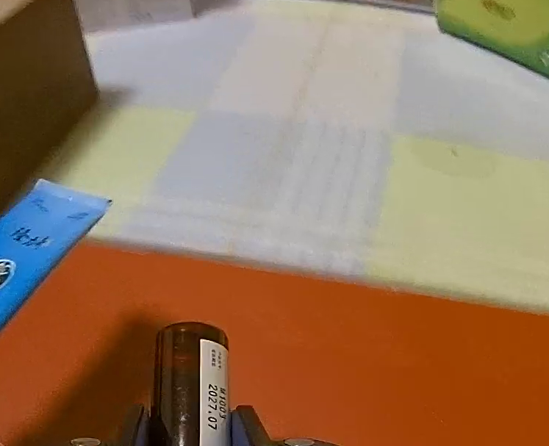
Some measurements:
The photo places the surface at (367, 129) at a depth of 0.394 metres.
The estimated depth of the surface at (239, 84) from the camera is 0.448 metres.
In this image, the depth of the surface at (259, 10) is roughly 0.555 metres.
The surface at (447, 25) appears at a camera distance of 0.490 metres.
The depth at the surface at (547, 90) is 0.430 metres.
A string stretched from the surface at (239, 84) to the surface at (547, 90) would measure 0.269 metres.
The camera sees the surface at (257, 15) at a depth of 0.545 metres.
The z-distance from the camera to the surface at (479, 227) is 0.320 metres.
